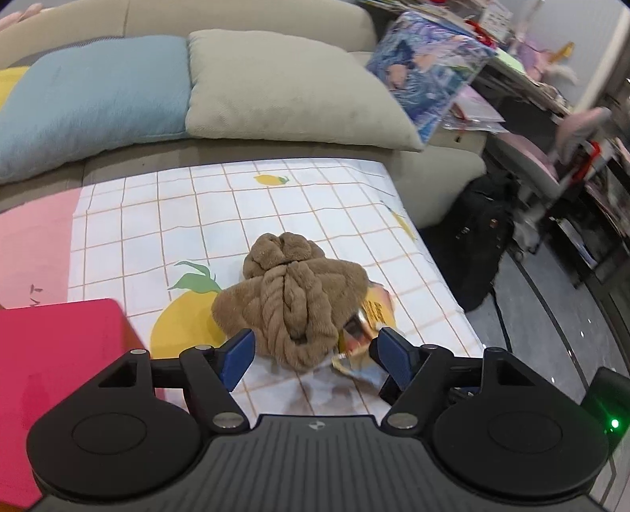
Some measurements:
The distance between the lens and pixel (562, 316) is 1.06 meters.
Pixel (401, 152) appears at a camera distance of 0.64 meters.
Comparing pixel (554, 216) with pixel (191, 266), the object at greater depth is pixel (554, 216).
In the comparison between pixel (236, 345) and pixel (215, 186), the closer to the camera is pixel (236, 345).
Pixel (333, 107) has a depth from the camera of 0.45 meters.
A string stretched from pixel (191, 266) to pixel (236, 345) would measure 0.21 meters.
